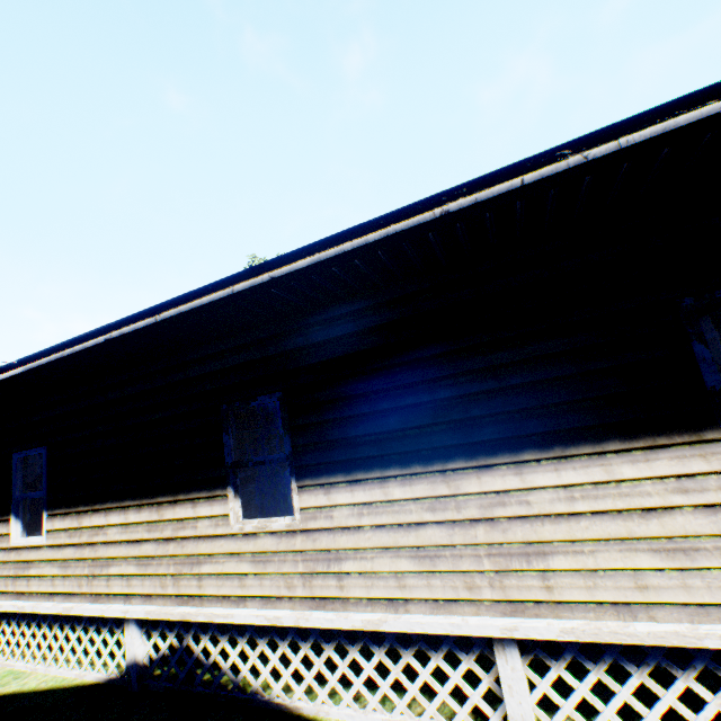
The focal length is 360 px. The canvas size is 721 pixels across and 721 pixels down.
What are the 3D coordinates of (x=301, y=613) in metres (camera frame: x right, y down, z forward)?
(-0.65, 2.80, 3.99)

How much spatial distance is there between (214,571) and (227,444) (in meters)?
1.60

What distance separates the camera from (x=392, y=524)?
3.76m

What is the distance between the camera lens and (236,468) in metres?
4.69

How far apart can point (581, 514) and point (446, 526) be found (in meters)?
1.19

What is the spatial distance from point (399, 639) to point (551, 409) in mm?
2796

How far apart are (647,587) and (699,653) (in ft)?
1.85

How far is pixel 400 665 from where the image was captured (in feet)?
12.0

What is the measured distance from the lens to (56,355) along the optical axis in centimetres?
437

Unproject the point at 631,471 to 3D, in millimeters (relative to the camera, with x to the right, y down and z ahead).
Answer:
(2275, 932, 3027)

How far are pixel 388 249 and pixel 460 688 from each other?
4.74 meters

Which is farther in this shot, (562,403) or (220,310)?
(220,310)

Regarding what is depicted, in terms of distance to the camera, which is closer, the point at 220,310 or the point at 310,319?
the point at 220,310

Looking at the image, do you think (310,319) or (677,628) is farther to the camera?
(310,319)

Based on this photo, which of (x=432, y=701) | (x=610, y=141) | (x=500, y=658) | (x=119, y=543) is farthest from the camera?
(x=119, y=543)

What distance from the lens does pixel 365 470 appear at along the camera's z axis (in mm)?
3949

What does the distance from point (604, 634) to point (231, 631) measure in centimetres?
407

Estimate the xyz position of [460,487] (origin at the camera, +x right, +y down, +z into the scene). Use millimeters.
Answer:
(980, 1246, 3545)

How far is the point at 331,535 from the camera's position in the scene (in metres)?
4.02

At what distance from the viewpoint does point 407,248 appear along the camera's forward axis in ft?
11.0

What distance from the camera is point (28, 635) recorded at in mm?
6020

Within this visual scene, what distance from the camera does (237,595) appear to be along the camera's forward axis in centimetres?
441

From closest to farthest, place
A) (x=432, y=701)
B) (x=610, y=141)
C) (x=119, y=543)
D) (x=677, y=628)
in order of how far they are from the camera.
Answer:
1. (x=610, y=141)
2. (x=677, y=628)
3. (x=432, y=701)
4. (x=119, y=543)
